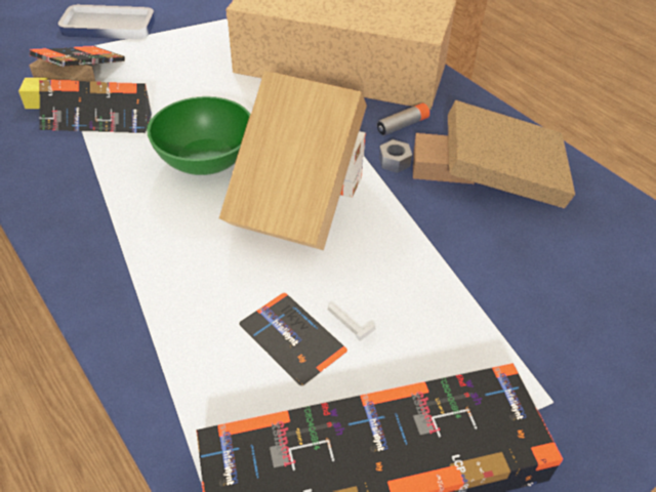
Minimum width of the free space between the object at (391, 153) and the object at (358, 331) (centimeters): 20.0 cm
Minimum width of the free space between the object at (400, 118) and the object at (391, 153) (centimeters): 2.4 cm
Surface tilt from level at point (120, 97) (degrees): 49°
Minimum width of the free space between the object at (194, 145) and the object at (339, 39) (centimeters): 11.2 cm
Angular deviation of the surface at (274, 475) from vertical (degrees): 90°
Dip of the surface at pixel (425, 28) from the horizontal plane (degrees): 0°
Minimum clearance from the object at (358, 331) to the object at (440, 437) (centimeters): 6.9 cm
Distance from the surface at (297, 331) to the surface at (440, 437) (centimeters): 16.1 cm
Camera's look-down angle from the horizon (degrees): 47°
